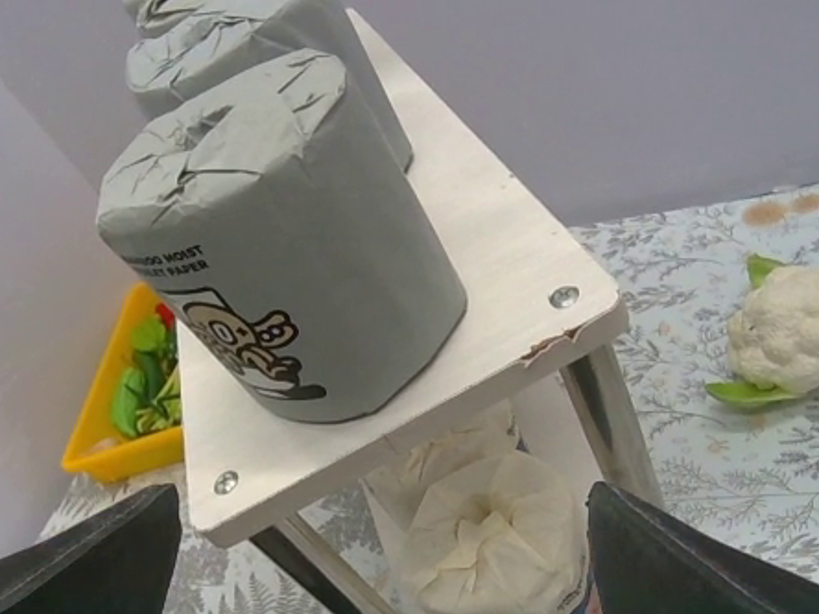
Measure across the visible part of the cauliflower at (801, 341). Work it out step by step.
True size ≈ 10.2 cm
Opposite edges: (801, 266), (801, 393)
Size in pixels = 393 - 266 = 127 px
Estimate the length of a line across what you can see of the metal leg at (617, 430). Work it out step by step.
True size ≈ 2.4 cm
Opposite edges: (589, 440), (638, 424)
Size in pixels = √((638 - 589)² + (440 - 424)²) = 52 px
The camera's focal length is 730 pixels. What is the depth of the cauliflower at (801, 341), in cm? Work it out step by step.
Distance from the camera = focal length × true size / size in pixels = 730 × 10.2 / 127 = 58.6 cm
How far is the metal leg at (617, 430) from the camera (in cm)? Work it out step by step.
Distance from the camera = focal length × true size / size in pixels = 730 × 2.4 / 52 = 33.7 cm
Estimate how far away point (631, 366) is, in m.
0.70
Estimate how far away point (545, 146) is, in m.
0.82
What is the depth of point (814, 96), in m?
0.70
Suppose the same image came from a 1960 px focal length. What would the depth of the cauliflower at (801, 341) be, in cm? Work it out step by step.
Distance from the camera = focal length × true size / size in pixels = 1960 × 10.2 / 127 = 157.4 cm
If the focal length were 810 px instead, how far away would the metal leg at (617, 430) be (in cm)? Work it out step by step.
Distance from the camera = focal length × true size / size in pixels = 810 × 2.4 / 52 = 37.4 cm
